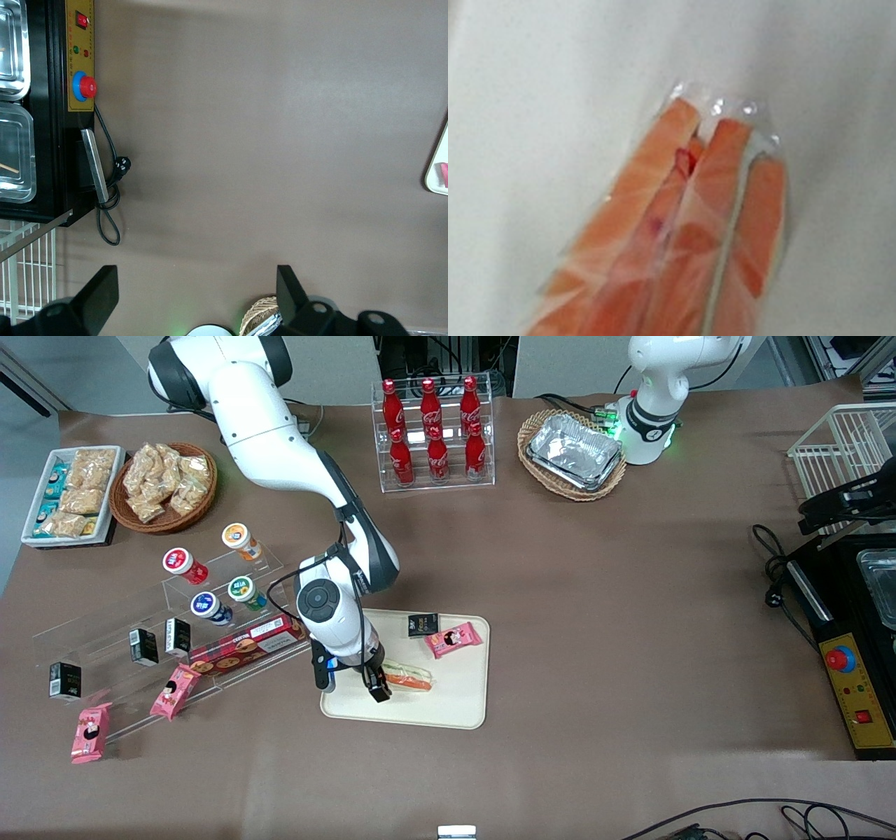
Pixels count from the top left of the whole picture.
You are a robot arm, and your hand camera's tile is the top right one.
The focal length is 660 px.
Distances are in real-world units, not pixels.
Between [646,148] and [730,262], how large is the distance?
0.141 feet

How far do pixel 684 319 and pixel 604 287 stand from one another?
0.060ft

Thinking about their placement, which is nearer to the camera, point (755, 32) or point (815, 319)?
point (755, 32)

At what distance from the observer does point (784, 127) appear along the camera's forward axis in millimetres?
194

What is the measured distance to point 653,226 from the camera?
0.496 feet

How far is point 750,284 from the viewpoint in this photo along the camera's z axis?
15.2 centimetres

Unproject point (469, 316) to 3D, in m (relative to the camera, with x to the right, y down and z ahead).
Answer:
(-0.070, 0.051, 0.227)

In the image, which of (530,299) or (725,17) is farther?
(530,299)

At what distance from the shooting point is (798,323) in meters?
0.21

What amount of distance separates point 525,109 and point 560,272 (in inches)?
2.89

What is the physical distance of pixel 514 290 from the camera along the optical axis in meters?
0.22

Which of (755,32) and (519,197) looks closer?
(755,32)

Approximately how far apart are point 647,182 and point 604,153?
43 mm

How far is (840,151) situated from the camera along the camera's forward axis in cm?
19.3

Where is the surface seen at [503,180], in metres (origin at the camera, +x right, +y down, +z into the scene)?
(-0.055, 0.004, 0.212)

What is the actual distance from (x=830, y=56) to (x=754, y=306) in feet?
0.25

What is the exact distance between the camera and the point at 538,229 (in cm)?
21.4

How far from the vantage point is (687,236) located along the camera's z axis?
0.15m

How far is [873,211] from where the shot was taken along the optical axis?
0.20m

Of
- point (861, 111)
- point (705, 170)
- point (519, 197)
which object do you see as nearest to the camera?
point (705, 170)

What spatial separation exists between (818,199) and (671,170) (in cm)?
5.4

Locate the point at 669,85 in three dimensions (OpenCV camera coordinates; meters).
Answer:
(-0.001, -0.025, 0.195)

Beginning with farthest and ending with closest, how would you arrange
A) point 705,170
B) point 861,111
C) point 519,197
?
point 519,197 → point 861,111 → point 705,170
